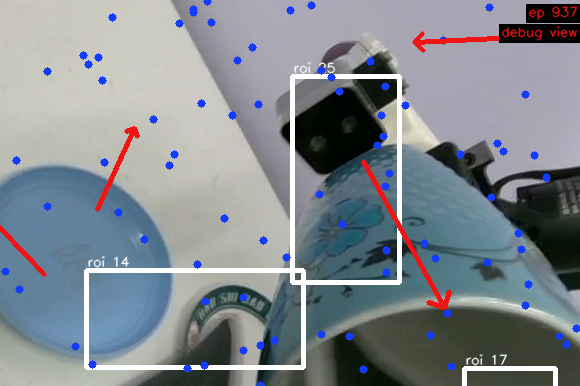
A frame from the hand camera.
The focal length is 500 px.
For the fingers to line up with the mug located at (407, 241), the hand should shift 29 mm to the right.
